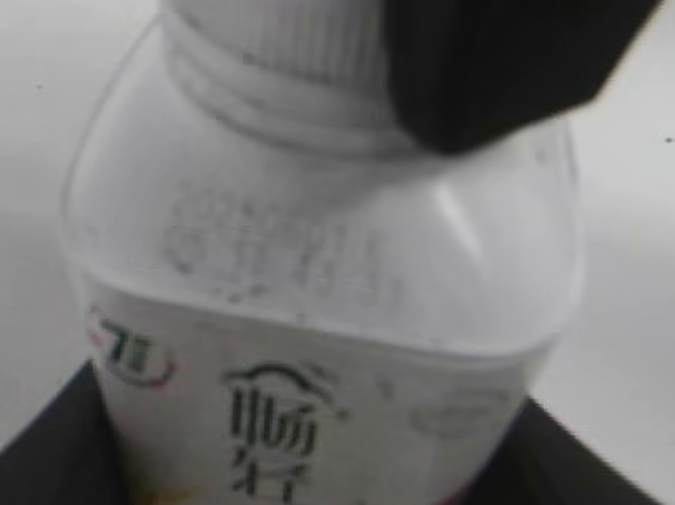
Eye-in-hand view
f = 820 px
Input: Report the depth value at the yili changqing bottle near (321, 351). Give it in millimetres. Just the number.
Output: 79
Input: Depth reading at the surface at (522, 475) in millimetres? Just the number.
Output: 91
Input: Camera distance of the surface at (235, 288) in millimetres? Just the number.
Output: 78
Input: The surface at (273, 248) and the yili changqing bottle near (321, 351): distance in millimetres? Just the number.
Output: 11
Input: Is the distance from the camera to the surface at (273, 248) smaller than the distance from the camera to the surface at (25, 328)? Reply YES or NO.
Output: YES
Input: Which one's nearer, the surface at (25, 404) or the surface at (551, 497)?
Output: surface at (551, 497)
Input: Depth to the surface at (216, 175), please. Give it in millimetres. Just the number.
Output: 80
